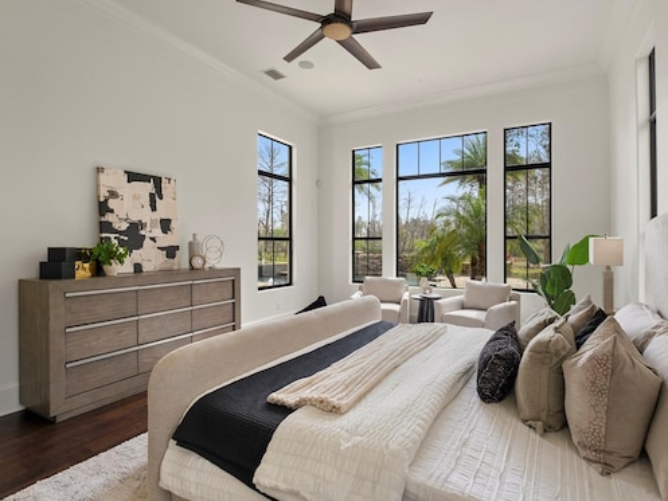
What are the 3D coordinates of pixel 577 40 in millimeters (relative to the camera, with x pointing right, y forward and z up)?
(2623, 3585, 2257)

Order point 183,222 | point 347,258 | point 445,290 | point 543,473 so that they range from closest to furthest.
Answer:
point 543,473, point 183,222, point 445,290, point 347,258

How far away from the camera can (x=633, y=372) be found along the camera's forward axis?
111 cm

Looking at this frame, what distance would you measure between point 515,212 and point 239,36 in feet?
13.1

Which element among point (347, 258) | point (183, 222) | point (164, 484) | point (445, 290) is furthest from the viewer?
point (347, 258)

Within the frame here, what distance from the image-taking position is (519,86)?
454 cm

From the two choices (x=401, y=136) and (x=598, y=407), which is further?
(x=401, y=136)

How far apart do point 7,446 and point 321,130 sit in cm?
541

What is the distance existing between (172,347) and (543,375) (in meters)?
3.16

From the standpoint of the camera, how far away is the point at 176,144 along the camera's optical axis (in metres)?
4.17

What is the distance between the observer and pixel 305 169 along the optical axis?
20.1 ft

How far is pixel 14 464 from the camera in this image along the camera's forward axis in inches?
90.2

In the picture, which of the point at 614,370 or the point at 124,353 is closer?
the point at 614,370

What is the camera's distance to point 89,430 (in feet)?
8.74

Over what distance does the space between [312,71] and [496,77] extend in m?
2.39

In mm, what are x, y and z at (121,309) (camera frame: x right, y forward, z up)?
(-1687, 3150, -470)

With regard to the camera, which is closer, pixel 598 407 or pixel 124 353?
pixel 598 407

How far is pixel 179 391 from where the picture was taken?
1615mm

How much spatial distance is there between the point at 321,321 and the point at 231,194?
115 inches

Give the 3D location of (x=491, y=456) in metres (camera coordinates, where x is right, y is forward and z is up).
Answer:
(0.53, 1.19, -0.69)

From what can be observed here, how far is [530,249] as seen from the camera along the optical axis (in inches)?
160

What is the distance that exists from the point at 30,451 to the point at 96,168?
2237 mm

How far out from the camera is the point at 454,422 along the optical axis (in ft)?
4.64
